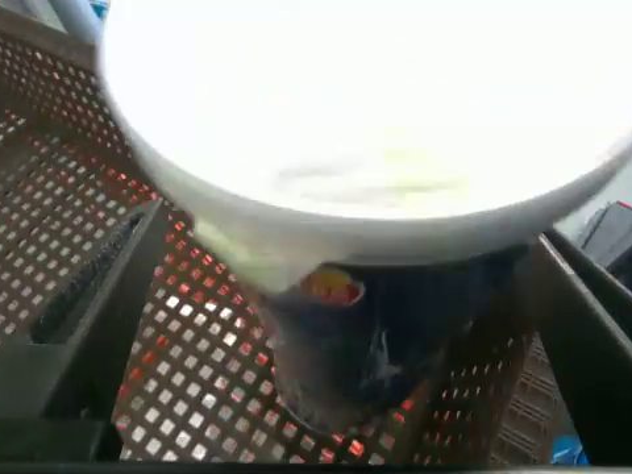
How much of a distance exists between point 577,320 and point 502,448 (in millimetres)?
84

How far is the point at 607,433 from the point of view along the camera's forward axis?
0.09 metres

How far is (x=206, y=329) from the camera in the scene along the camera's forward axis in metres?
0.26

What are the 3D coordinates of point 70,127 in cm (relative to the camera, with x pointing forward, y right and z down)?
(31.6, -18.2, -8.1)

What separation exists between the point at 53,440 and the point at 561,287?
10.4 centimetres

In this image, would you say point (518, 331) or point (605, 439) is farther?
point (518, 331)

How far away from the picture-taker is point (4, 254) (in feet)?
0.94

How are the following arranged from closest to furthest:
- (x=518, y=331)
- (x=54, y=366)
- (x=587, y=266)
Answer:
(x=54, y=366), (x=587, y=266), (x=518, y=331)

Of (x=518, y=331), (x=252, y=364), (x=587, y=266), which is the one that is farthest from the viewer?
(x=252, y=364)

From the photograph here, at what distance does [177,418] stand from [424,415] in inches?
5.20

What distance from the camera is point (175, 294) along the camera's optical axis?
0.883 ft

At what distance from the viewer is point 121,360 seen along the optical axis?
97mm

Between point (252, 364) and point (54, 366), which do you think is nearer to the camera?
point (54, 366)

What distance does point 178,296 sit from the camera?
26.8 cm

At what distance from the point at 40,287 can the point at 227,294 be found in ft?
0.40

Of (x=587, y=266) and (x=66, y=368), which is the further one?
(x=587, y=266)

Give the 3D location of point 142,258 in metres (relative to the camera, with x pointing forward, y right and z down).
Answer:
(0.109, -0.044, 0.006)

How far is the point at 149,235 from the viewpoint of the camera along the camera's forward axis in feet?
0.37

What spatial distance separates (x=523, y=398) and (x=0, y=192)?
1.169 feet

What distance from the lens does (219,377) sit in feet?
0.79

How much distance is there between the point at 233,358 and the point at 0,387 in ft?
0.60

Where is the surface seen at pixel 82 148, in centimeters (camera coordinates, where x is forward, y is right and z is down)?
(32.5, -17.8, -6.8)

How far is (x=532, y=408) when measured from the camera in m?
0.16
